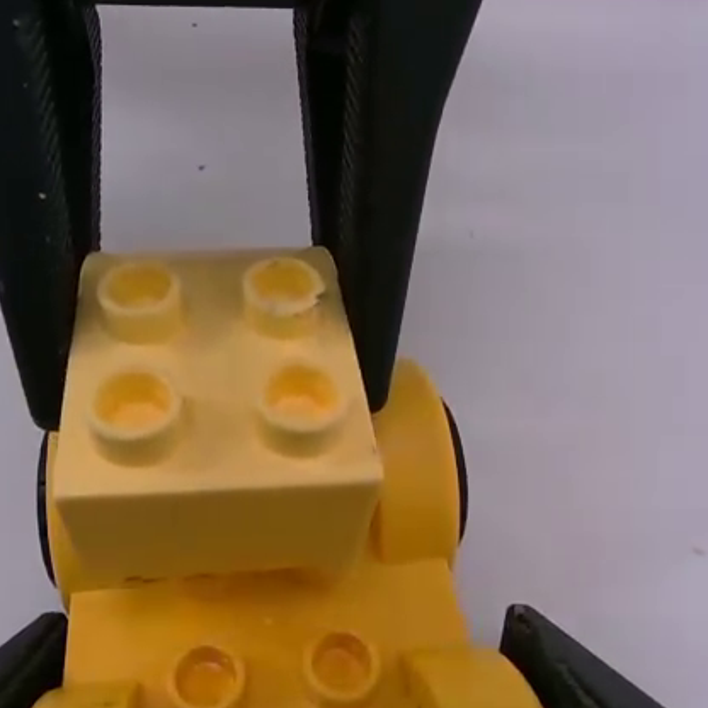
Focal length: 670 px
- If the yellow block seen at (216,451) got shoved toward the black wheel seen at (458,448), would it move to the right from the camera's view?
= yes
- If the black wheel is tapped gently on its left side as the camera sees it, so it shifts a bit, are the yellow block seen at (216,451) and the black wheel closer together or further apart afterwards?
= further apart
